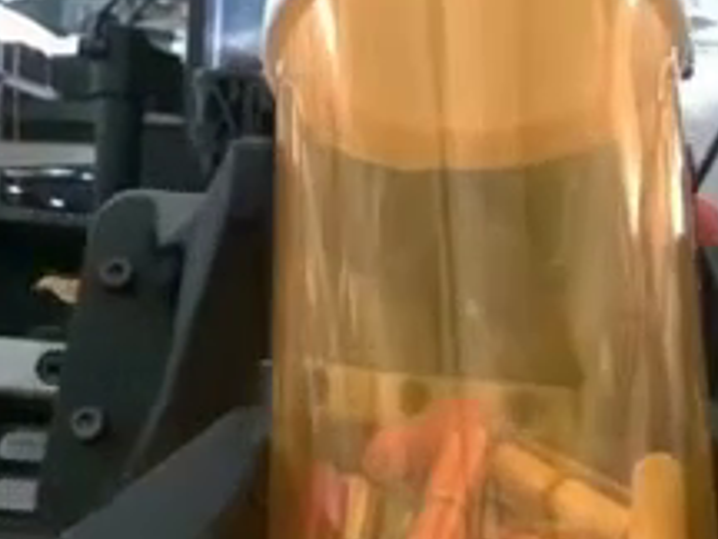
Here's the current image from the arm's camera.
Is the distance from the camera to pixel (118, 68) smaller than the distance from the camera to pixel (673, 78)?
No
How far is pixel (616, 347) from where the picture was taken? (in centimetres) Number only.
8.9
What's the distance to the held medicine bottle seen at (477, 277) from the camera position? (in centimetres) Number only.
8.8
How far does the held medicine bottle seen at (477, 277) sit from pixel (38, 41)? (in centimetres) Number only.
563.4
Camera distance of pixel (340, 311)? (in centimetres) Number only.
9.2
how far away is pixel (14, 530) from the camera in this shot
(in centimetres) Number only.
17.6
